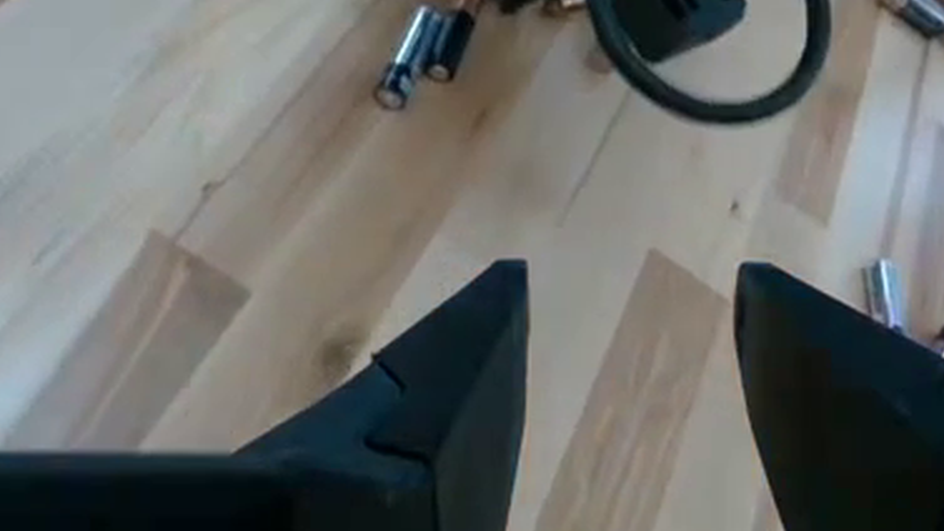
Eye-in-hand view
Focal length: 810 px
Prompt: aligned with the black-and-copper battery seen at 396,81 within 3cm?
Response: No

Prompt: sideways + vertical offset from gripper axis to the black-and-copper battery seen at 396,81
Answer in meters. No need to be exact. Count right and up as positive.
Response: -0.08, -0.03

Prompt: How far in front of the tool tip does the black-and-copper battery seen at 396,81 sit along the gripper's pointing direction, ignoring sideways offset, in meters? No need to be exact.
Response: 0.23

